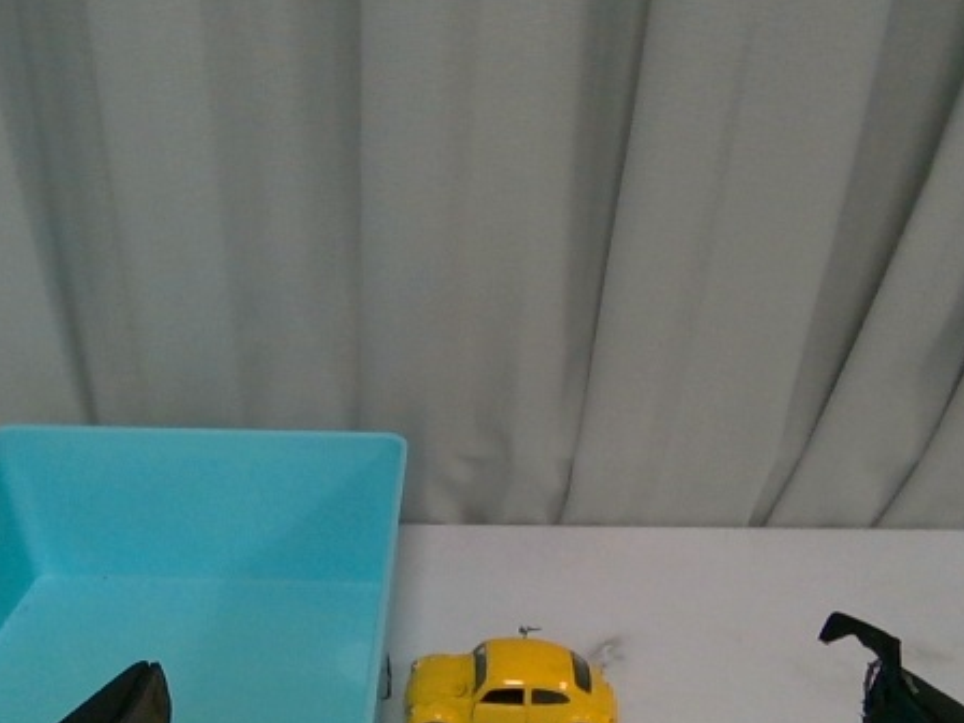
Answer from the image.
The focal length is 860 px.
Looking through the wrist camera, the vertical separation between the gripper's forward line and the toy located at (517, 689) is 0.220 meters down.
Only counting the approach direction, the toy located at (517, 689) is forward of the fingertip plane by 0.231 meters.
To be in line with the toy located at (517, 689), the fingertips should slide 0.037 meters right.
